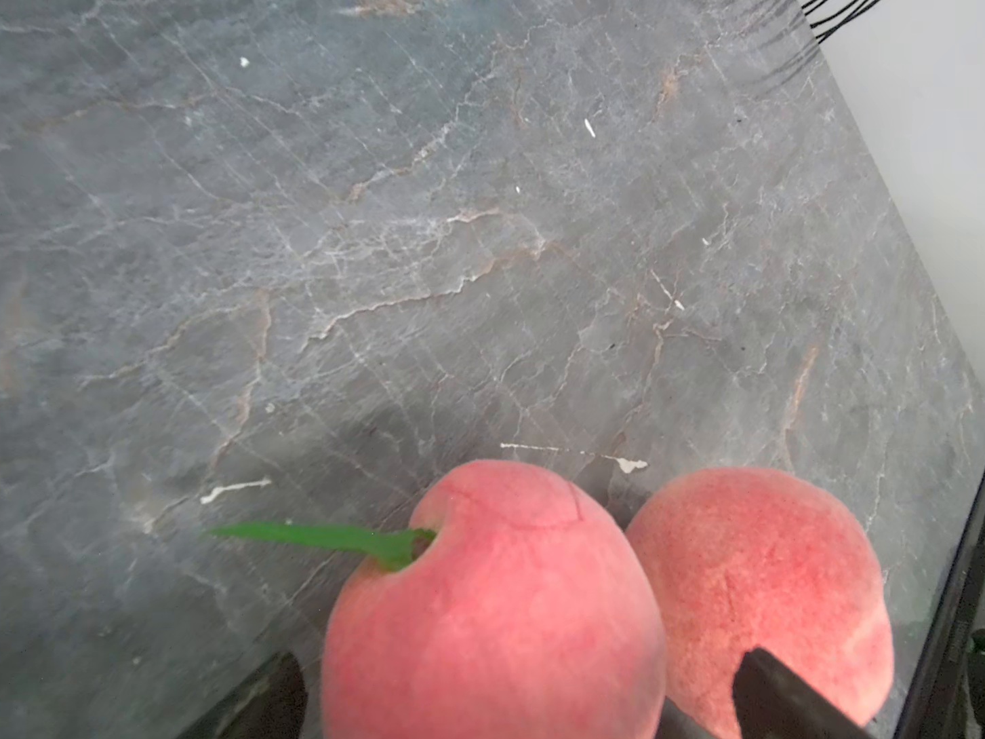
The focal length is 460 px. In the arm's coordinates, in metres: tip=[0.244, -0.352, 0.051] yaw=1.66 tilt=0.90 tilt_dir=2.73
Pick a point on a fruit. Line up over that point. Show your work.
Fruit: pixel (496, 651)
Where the gripper would land: (518, 669)
Offset right in the picture ≈ -0.016 m
Offset up in the picture ≈ 0.007 m
Picture right, in the arm's axes = (cos(yaw), sin(yaw)) = (cos(1.66), sin(1.66)) = (-0.089, 0.996)
Picture up, in the arm's axes = (-sin(yaw), cos(yaw)) = (-0.996, -0.089)
Move = offset right × picture right + offset up × picture up = -0.016 × (-0.089, 0.996) + 0.007 × (-0.996, -0.089) = (-0.006, -0.017) m
New position = tip + move = (0.244, -0.352) + (-0.006, -0.017) = (0.238, -0.369) m
Distance to move = √((-0.006)² + (-0.017)²) = 0.018 m
Lined up before moving (within 0.02 m)? 0.018 < 0.02, so yes
